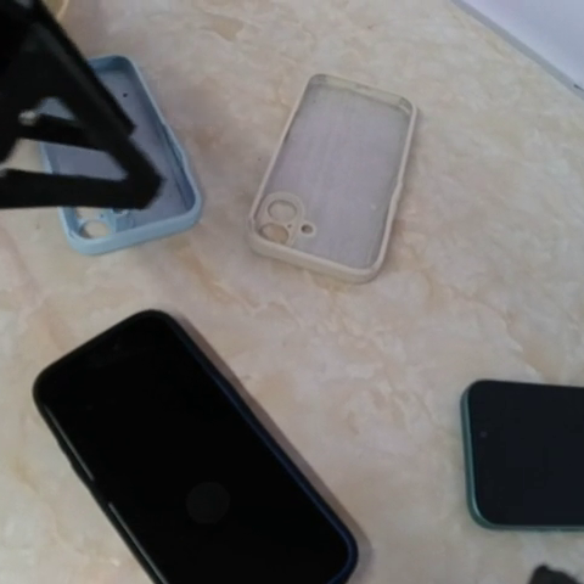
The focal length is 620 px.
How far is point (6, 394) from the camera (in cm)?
27.7
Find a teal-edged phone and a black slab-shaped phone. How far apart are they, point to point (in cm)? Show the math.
Teal-edged phone: at (552, 450), depth ~ 26.8 cm
Black slab-shaped phone: at (209, 504), depth ~ 24.8 cm
Difference across the image ~ 15.9 cm
Depth difference = 26.8 - 24.8 = 2.0 cm
Straight-line distance = sqrt(difference across the image**2 + depth difference**2) = sqrt(15.9**2 + 2.0**2) = 16.0 cm
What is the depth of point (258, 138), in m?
0.38
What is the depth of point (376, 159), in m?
0.37
